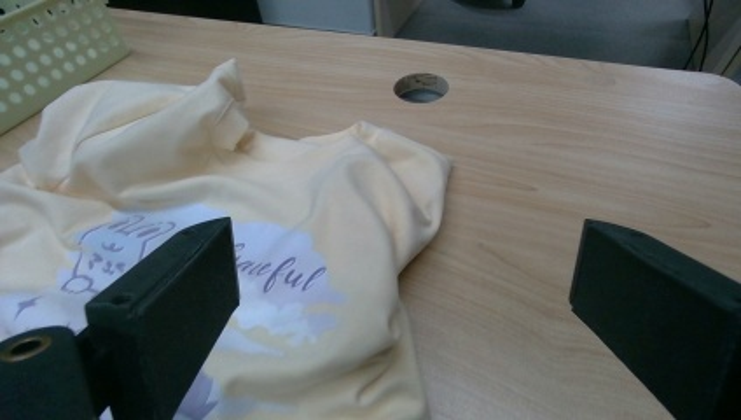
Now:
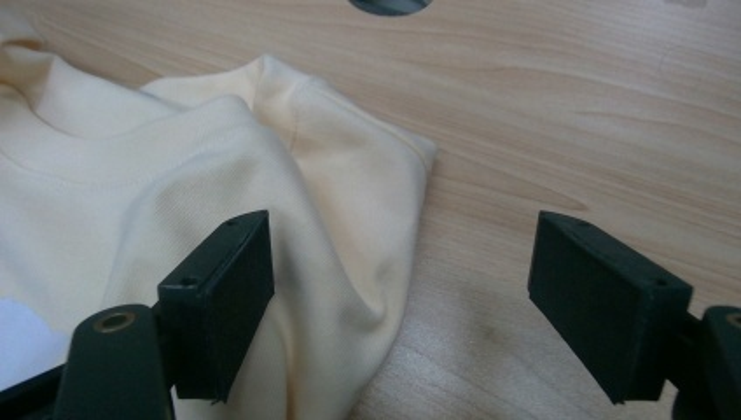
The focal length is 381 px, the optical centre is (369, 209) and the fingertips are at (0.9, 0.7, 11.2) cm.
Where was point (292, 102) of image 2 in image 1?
[377, 140]
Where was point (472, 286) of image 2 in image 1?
[473, 226]
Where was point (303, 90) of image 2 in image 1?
[382, 134]
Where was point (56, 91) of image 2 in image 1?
[258, 145]
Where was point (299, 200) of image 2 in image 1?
[390, 175]
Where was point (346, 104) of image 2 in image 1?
[405, 138]
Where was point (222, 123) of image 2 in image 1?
[348, 146]
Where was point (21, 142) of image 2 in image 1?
[246, 166]
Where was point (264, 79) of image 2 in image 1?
[362, 131]
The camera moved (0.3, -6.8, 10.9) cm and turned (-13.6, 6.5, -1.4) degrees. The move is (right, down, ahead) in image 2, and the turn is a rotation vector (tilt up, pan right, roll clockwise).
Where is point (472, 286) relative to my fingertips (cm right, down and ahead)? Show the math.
Match in image 1: (473, 226)
Lens distortion: small
Corrected for the turn = (473, 226) rotated by (13.6, -6.5, 1.4) degrees = (430, 137)
Disparity in y = 137 - 286 = -149 px
Pixels from centre = 137 - 209 = -72 px
Depth = (focal length * move down - pixels from centre * move ahead) / disparity = (381 * (-6.8) - (-72) * 10.9) / (-149) = (-2590.8 - (-784.8)) / (-149) = -1806 / (-149) = 12.1 cm
Right of the camera = (x - centre x) * depth / focal length = (472 - 369) * 12.1 / 381 = 3.3 cm
Down from the camera = (y - centre y) * depth / focal length = (286 - 209) * 12.1 / 381 = 2.4 cm
From the fingertips = (right, down, depth) - fingertips = (3.3, 2.4, 12.1) - (0.9, 0.7, 11.2) = (2.4, 1.7, 0.9) cm
Is that point where the fingertips would close? no
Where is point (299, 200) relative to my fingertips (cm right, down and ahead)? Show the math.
Match in image 1: (390, 175)
Lens distortion: small
Corrected for the turn = (390, 175) rotated by (13.6, -6.5, 1.4) degrees = (349, 80)
Disparity in y = 80 - 200 = -120 px
Pixels from centre = 80 - 209 = -129 px
Depth = (focal length * move down - pixels from centre * move ahead) / disparity = (381 * (-6.8) - (-129) * 10.9) / (-120) = (-2590.8 - (-1406.1)) / (-120) = -1184.7 / (-120) = 9.9 cm
Right of the camera = (x - centre x) * depth / focal length = (299 - 369) * 9.9 / 381 = -1.8 cm
Down from the camera = (y - centre y) * depth / focal length = (200 - 209) * 9.9 / 381 = -0.2 cm
From the fingertips = (right, down, depth) - fingertips = (-1.8, -0.2, 9.9) - (0.9, 0.7, 11.2) = (-2.7, -0.9, -1.3) cm
Is that point where the fingertips would close? maybe
